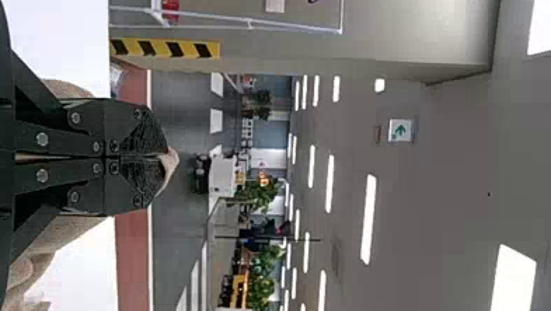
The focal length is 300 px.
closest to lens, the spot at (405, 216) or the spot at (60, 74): The spot at (60, 74).
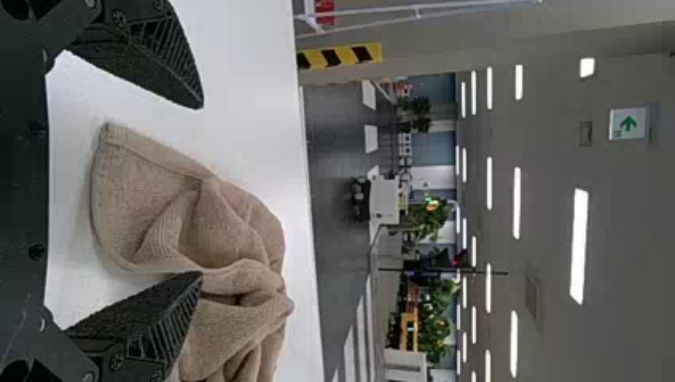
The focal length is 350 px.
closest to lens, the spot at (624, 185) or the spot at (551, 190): The spot at (624, 185).
